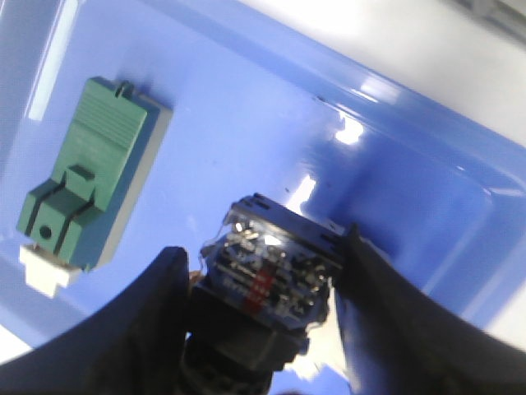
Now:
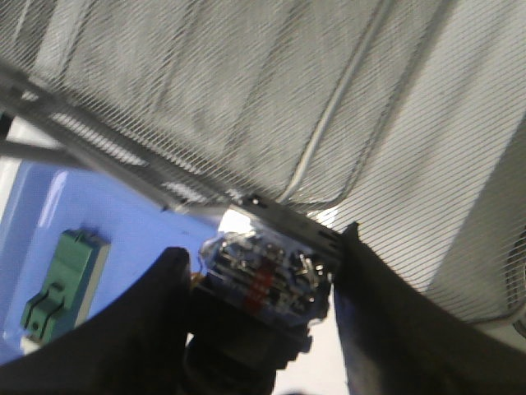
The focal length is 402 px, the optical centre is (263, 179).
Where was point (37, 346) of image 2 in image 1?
[49, 264]
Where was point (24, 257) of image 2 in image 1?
[19, 122]
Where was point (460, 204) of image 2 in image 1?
out of view
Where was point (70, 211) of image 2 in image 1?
[99, 48]
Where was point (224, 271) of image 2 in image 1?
moved
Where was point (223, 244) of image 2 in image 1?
moved
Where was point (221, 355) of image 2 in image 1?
moved
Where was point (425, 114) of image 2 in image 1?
out of view
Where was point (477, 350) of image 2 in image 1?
on the gripper
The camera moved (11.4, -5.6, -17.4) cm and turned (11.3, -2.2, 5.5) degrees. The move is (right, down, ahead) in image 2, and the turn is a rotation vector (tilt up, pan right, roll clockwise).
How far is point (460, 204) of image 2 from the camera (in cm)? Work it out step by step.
In image 1: out of view, so can't triangulate
Depth ≈ 33.4 cm
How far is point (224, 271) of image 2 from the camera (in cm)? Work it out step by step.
In image 1: it moved, so can't triangulate
Depth ≈ 10.9 cm
